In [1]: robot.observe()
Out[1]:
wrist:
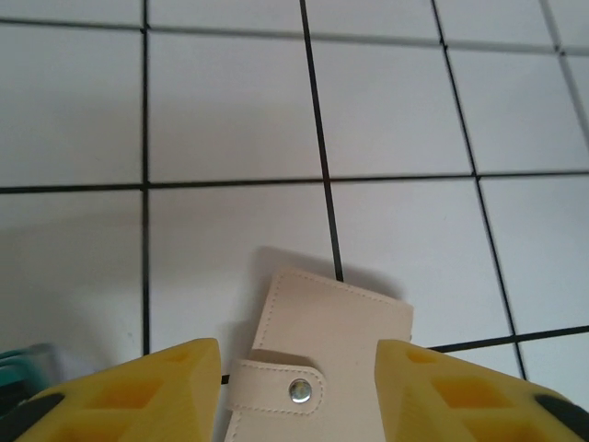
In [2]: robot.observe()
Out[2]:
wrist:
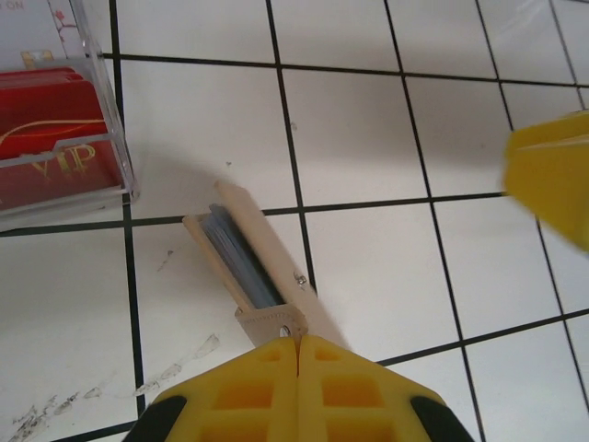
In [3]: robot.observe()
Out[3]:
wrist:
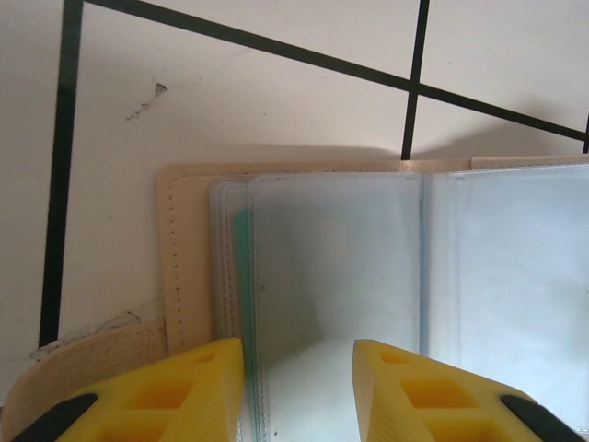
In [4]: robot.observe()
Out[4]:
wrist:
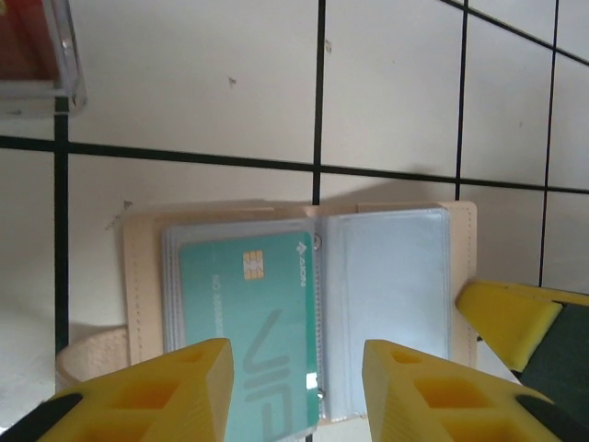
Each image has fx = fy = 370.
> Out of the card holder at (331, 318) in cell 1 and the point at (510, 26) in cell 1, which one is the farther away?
The point at (510, 26) in cell 1
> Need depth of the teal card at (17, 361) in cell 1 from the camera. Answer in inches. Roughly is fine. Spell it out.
Six inches
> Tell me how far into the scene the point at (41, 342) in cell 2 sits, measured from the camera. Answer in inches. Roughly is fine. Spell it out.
Seven inches
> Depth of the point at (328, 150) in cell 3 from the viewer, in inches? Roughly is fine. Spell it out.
Four inches
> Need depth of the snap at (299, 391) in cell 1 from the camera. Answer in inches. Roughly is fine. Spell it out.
Seven inches
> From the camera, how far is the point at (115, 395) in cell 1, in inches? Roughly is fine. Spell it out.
Three inches
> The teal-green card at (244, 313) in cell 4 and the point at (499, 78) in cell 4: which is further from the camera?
The point at (499, 78) in cell 4
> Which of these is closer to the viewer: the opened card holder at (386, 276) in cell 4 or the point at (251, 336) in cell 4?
The point at (251, 336) in cell 4
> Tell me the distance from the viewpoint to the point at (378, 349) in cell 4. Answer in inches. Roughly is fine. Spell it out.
Three inches
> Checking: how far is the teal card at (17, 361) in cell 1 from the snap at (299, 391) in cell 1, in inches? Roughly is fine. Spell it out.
Five inches
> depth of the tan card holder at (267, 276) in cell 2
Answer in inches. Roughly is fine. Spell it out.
Six inches
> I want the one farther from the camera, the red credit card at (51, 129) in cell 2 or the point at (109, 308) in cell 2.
The point at (109, 308) in cell 2
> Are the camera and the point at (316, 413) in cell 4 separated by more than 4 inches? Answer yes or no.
Yes
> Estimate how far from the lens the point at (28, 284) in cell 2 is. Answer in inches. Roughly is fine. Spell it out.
Seven inches
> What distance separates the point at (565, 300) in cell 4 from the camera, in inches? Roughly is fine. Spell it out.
Six inches
